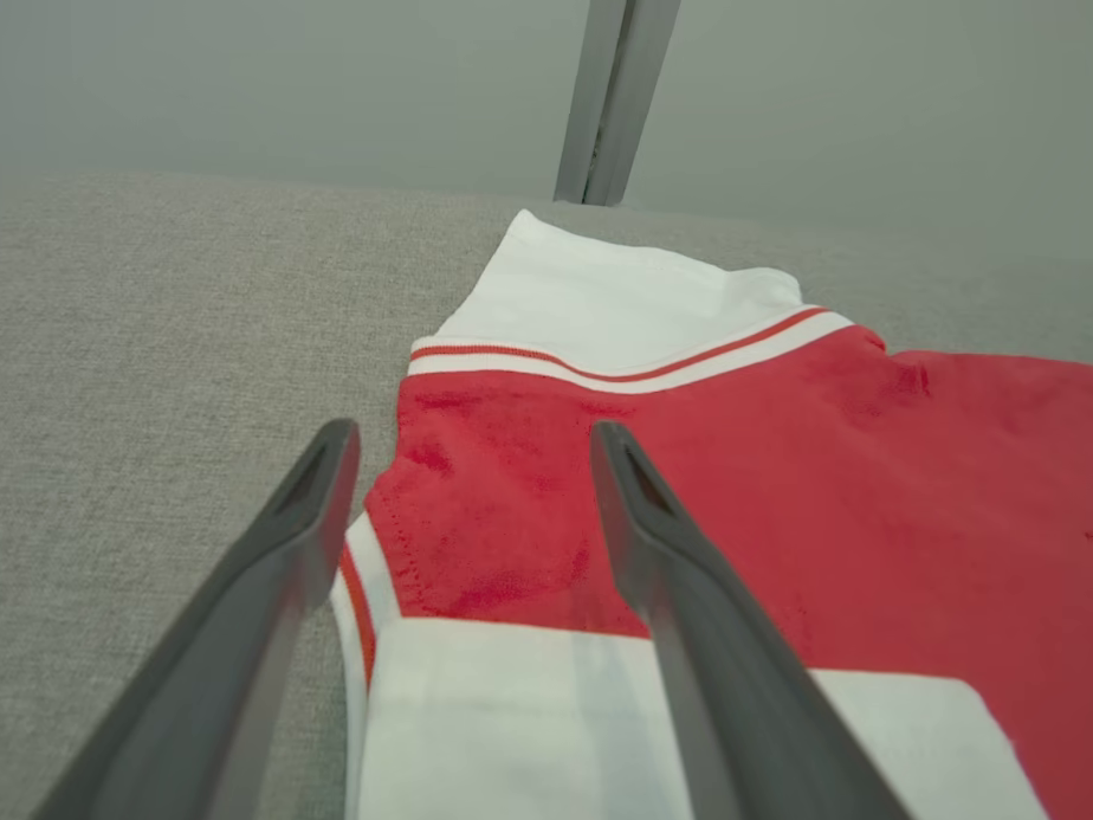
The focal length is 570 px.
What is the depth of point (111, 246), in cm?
24.4
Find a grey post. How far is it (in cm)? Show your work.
Pixel: (620, 101)
Opposite edges: (574, 92), (650, 106)
Size in the image = √((650 − 574)² + (106 − 92)²) = 77 px
Physical size ≈ 7.7 cm
Distance from the camera = focal length × physical size ÷ size in the image = 570 × 7.7 ÷ 77 = 57.0 cm
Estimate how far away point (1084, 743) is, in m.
0.124
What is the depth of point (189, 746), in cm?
5.6
